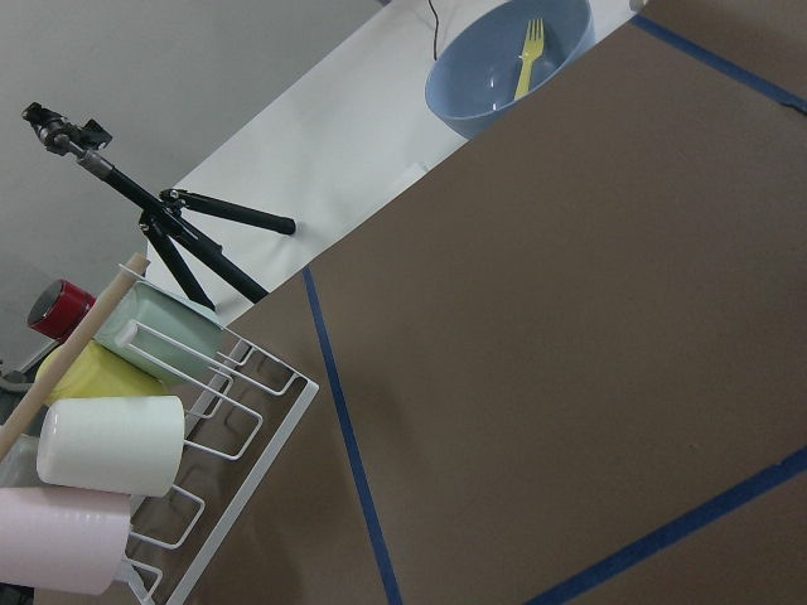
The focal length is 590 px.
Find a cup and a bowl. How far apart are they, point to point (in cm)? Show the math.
Cup: at (107, 444), depth ≈ 40.5 cm
Bowl: at (472, 81), depth ≈ 70.5 cm
Gap across the image ≈ 46.5 cm
Depth gap = 70.5 - 40.5 = 30.0 cm
Total distance = √(gap across the image² + depth gap²) = √(46.5² + 30.0²) = 55.3 cm
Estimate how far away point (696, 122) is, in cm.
43.2
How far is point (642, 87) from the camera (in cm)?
48.1
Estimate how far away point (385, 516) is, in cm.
40.9
